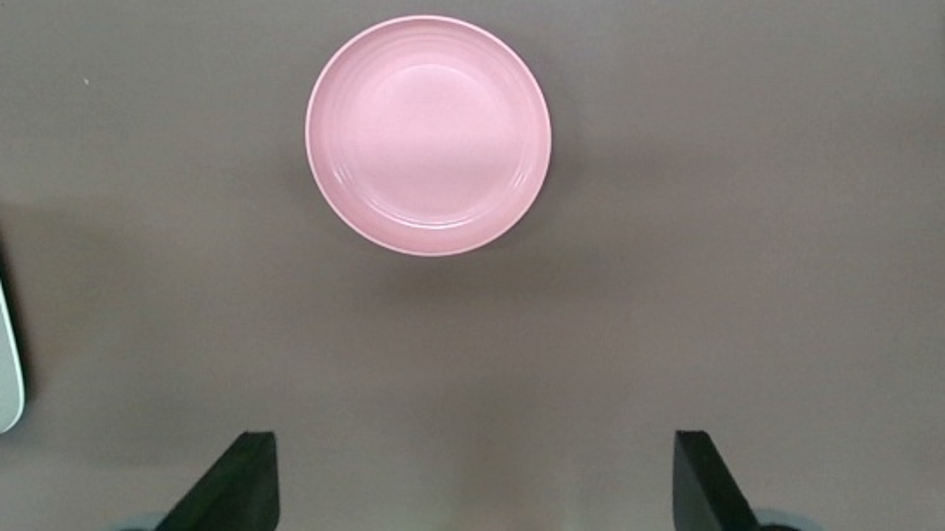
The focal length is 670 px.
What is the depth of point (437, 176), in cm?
57.5
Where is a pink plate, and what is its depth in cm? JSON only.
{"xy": [429, 118], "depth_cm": 56.3}
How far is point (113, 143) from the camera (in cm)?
56.0
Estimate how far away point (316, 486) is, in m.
0.655
